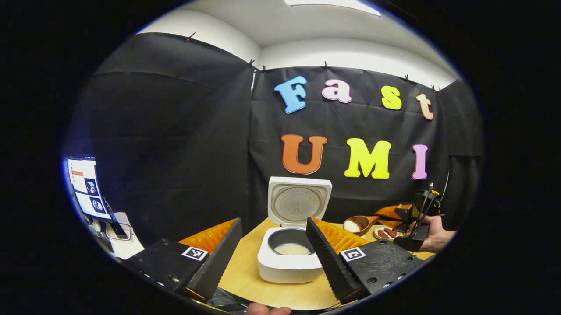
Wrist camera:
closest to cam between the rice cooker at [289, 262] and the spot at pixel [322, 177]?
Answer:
The rice cooker at [289, 262]
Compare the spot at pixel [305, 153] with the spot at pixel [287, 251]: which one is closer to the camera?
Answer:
The spot at pixel [287, 251]
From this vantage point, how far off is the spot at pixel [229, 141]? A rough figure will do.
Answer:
~85cm
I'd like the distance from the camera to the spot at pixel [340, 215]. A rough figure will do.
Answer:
~83cm
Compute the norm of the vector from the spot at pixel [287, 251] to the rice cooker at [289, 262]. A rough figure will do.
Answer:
~23cm
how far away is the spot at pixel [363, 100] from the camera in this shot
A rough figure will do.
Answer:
~78cm
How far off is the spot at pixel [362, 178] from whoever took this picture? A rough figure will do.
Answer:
~81cm
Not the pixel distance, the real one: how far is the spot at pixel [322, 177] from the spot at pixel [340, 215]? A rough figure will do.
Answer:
~34cm
